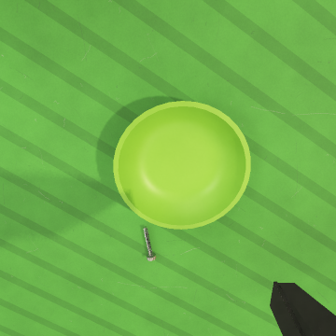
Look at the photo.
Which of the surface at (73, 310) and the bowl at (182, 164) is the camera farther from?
surface at (73, 310)
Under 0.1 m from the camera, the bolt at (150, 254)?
no
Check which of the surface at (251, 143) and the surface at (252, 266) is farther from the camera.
surface at (252, 266)
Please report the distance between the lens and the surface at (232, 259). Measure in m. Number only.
0.235
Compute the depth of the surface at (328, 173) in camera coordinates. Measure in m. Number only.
0.210
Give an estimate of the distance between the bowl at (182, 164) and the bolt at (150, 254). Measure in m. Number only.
0.074
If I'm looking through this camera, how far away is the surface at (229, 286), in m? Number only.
0.244
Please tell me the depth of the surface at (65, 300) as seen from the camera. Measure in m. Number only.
0.247
